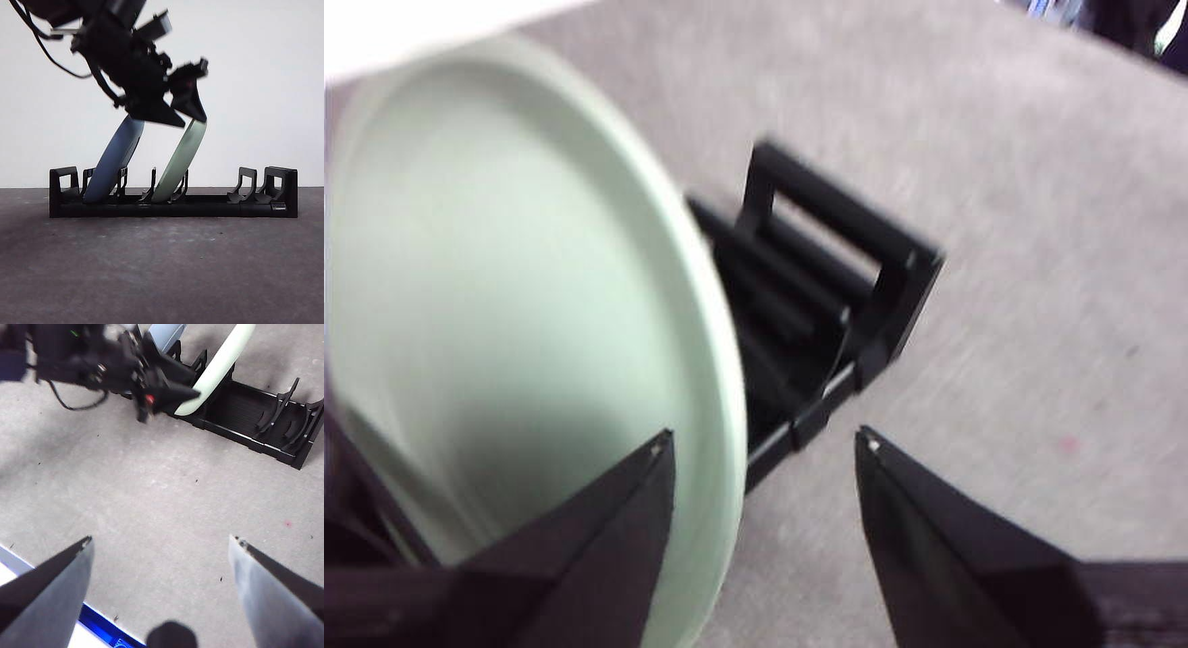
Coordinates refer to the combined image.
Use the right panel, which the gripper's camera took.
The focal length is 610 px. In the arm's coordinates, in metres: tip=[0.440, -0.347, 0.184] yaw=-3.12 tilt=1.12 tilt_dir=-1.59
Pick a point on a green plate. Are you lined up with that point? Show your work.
Green plate: pixel (501, 270)
Going straight down, the gripper lands at: (756, 518)
Gap right in the picture ≈ -0.086 m
Gap up in the picture ≈ 0.083 m
Picture right, in the arm's axes = (cos(yaw), sin(yaw)) = (cos(-3.12), sin(-3.12)) = (-1.000, -0.022)
Picture up, in the arm's axes = (-sin(yaw), cos(yaw)) = (0.022, -1.000)
Move = gap right × picture right + gap up × picture up = -0.086 × (-1.000, -0.022) + 0.083 × (0.022, -1.000) = (0.088, -0.081) m
Target = tip + move = (0.440, -0.347) + (0.088, -0.081) = (0.528, -0.428) m
Length of the move = √(0.088² + (-0.081)²) = 0.120 m
Lined up (within 0.02 m)? 0.120 ≥ 0.02, so no
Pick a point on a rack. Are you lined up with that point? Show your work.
Rack: pixel (837, 270)
Going straight down, the gripper lands at: (756, 518)
Gap right in the picture ≈ 0.046 m
Gap up in the picture ≈ 0.170 m
Picture right, in the arm's axes = (cos(yaw), sin(yaw)) = (cos(-3.12), sin(-3.12)) = (-1.000, -0.022)
Picture up, in the arm's axes = (-sin(yaw), cos(yaw)) = (0.022, -1.000)
Move = gap right × picture right + gap up × picture up = 0.046 × (-1.000, -0.022) + 0.170 × (0.022, -1.000) = (-0.042, -0.171) m
Target = tip + move = (0.440, -0.347) + (-0.042, -0.171) = (0.398, -0.518) m
Length of the move = √((-0.042)² + (-0.171)²) = 0.176 m
Lined up (within 0.02 m)? 0.176 ≥ 0.02, so no
